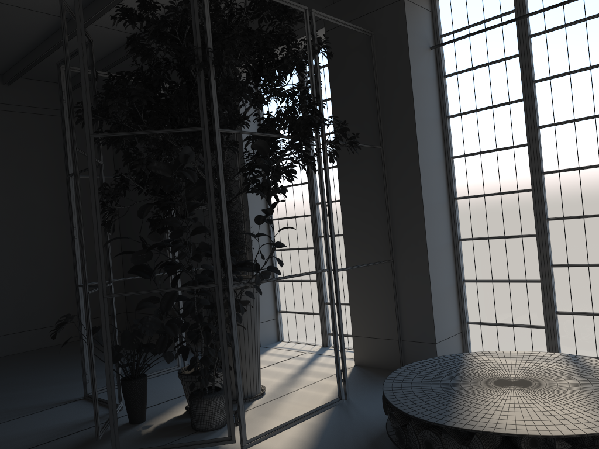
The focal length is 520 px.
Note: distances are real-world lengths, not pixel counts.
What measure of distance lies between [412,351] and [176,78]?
537 cm

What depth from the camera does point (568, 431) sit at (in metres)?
2.60

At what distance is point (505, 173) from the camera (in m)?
4.94

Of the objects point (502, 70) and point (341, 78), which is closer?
point (502, 70)

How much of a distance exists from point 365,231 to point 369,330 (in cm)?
103

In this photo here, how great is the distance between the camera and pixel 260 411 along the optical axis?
438 centimetres

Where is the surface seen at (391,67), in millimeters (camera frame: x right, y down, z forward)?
(901, -1537, 5075)

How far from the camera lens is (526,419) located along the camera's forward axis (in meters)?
2.78

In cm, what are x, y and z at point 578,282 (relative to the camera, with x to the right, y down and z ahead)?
(245, 51, 455)

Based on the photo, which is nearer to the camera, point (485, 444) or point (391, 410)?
point (485, 444)

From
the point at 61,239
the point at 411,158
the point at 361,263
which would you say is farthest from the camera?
the point at 61,239

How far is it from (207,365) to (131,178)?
1603 millimetres

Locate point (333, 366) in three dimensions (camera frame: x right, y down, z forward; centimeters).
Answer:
(37, 153, 557)

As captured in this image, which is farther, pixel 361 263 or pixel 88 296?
pixel 361 263

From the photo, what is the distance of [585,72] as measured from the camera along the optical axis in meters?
4.43

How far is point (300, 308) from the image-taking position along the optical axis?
687 centimetres

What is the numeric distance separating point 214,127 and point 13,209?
5.88 m

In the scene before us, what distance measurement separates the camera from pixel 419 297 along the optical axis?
197 inches

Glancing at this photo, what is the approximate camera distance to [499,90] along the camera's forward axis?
4.93m

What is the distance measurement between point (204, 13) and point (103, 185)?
1564mm

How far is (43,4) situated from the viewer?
592 centimetres

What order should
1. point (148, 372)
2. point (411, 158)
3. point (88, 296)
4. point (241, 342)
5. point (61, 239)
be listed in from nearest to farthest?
point (88, 296)
point (241, 342)
point (411, 158)
point (148, 372)
point (61, 239)

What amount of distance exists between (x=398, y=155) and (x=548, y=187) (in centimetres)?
138
